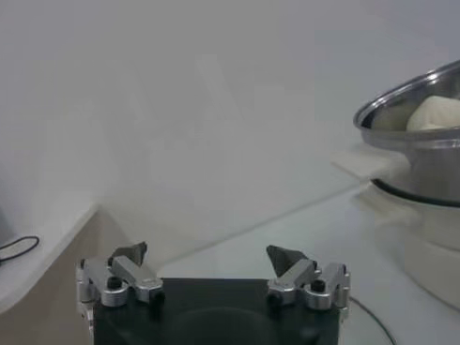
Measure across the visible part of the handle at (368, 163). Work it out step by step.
True size ~ 7.5 cm
Edges: (336, 156), (403, 172)
Size in pixels = sqrt((403 - 336)**2 + (172 - 156)**2) = 69 px
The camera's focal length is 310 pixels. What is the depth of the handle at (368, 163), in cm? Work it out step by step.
Depth = focal length * true size / size in pixels = 310 * 7.5 / 69 = 33.7 cm
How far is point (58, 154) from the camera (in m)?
0.668
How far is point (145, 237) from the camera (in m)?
0.714
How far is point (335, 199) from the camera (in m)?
0.662
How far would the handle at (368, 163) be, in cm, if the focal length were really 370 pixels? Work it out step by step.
Depth = focal length * true size / size in pixels = 370 * 7.5 / 69 = 40.2 cm
